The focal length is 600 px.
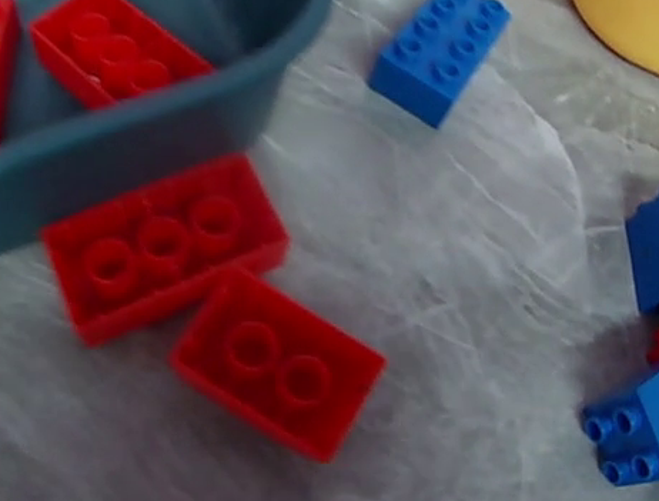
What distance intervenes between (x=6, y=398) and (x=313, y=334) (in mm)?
93

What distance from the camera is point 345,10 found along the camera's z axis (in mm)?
235

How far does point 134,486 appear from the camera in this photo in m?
0.151

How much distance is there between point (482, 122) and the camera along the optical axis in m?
0.225

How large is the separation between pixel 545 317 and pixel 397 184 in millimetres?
69

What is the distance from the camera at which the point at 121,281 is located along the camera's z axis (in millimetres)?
152

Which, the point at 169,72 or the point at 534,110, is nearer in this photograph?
the point at 169,72

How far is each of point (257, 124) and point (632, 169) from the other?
0.531ft

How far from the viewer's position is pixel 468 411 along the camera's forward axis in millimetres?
178

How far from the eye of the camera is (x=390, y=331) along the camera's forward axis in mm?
184

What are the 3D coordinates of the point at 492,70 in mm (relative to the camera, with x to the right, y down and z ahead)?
(68, -76, 238)

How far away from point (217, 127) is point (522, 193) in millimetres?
119

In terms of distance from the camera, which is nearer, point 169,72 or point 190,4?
point 169,72

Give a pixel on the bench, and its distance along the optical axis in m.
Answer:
[458, 239], 0.201 m

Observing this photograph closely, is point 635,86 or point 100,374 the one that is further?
point 635,86

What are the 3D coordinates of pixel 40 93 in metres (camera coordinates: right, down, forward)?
(-0.102, -0.056, 0.190)

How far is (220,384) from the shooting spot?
14.9cm

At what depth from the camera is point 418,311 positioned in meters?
0.188
